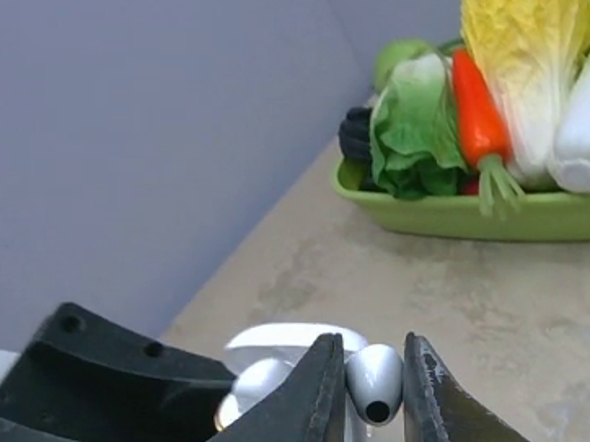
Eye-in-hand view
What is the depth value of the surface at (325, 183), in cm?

Maybe 87.2 centimeters.

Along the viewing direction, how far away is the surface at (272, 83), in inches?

Close to 36.2 inches.

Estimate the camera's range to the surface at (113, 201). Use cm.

About 79.2 centimeters from the camera.

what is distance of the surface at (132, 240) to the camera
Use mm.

About 814 millimeters from the camera.

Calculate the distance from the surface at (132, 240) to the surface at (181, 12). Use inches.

Just about 11.2 inches.

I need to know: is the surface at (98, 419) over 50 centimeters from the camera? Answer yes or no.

No.

